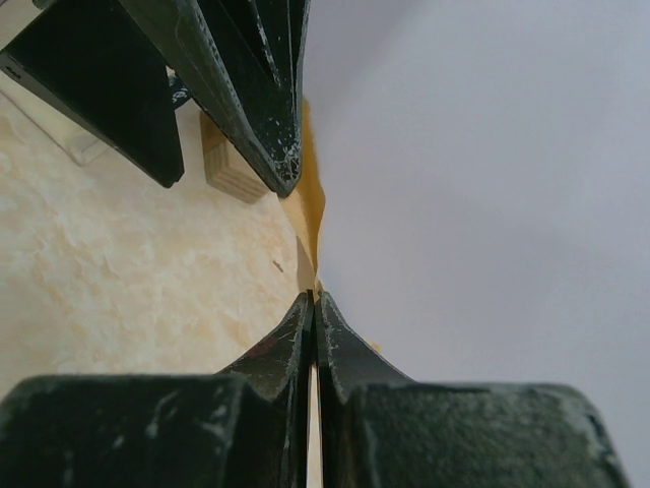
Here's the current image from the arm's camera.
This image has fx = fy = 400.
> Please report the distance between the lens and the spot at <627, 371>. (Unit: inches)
21.0
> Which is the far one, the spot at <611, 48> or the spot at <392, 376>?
spot at <611, 48>
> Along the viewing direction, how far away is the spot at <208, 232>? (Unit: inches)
20.8
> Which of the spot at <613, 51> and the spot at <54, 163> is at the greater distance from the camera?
spot at <613, 51>
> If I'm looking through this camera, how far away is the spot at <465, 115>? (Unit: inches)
24.2
